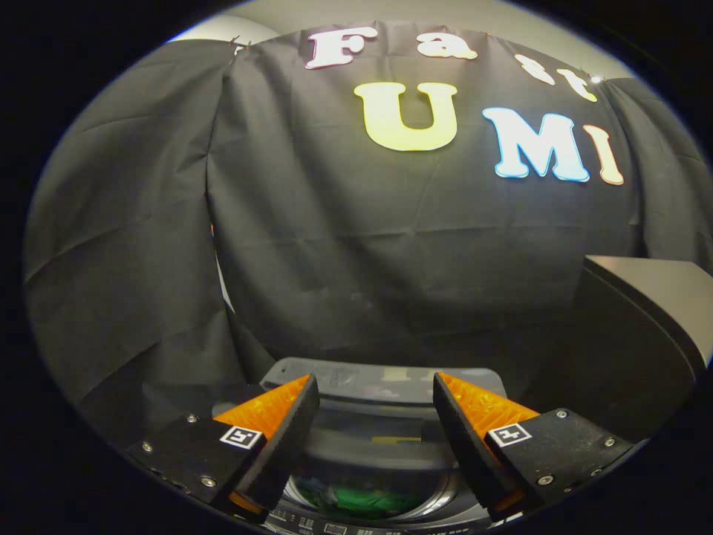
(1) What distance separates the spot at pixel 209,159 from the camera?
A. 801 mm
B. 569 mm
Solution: B
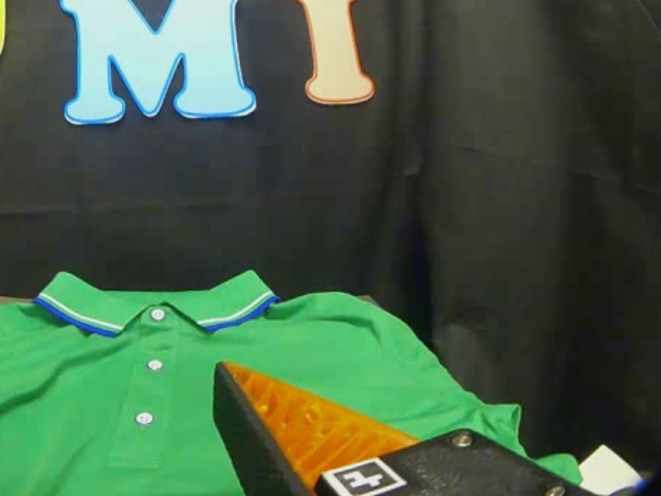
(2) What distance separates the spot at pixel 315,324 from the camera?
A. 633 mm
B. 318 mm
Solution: B
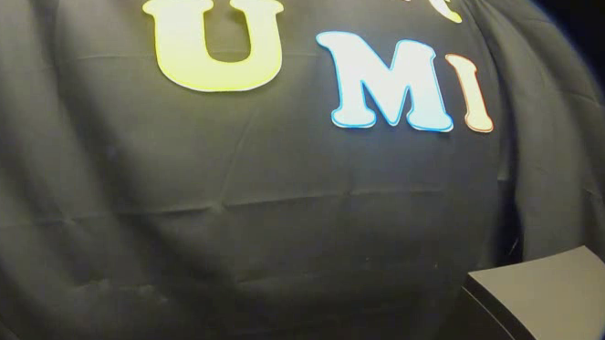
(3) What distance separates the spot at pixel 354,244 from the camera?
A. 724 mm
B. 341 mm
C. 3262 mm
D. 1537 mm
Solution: A
